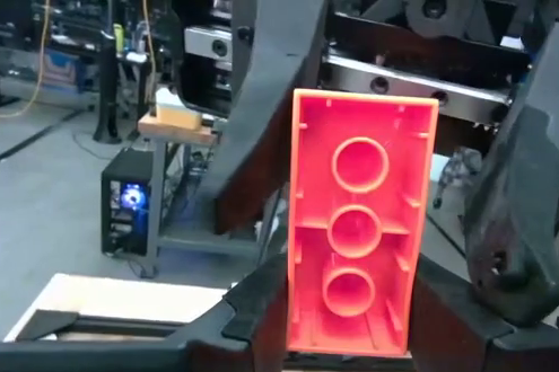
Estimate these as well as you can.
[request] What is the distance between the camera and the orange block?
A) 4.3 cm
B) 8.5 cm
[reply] B
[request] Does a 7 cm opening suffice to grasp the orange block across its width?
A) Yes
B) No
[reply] A
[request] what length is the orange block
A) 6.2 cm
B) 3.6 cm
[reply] A
